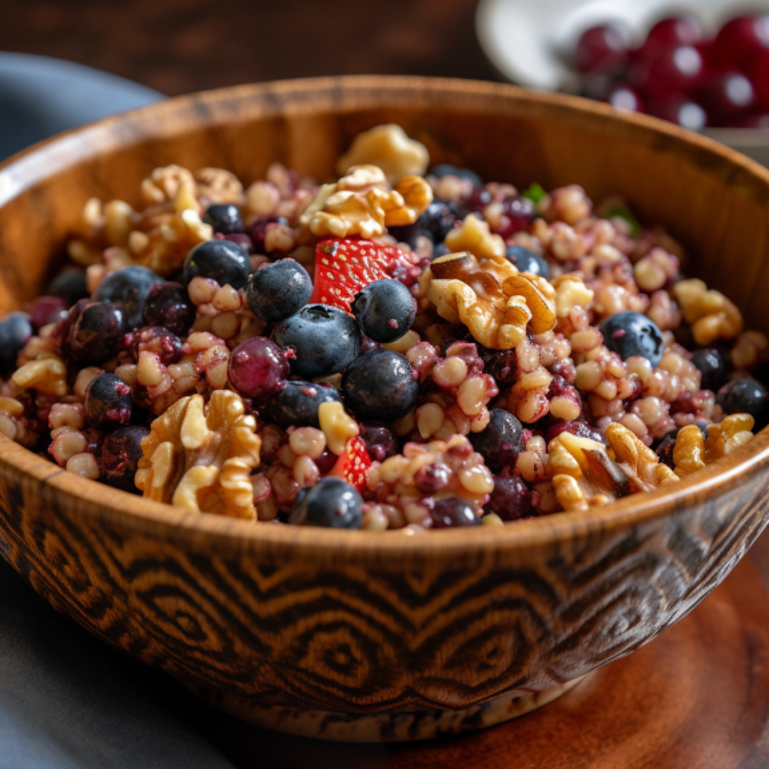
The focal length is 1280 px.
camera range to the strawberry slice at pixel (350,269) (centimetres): 25
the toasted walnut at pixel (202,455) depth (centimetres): 22
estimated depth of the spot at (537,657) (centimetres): 21
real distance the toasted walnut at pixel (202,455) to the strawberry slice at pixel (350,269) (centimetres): 5
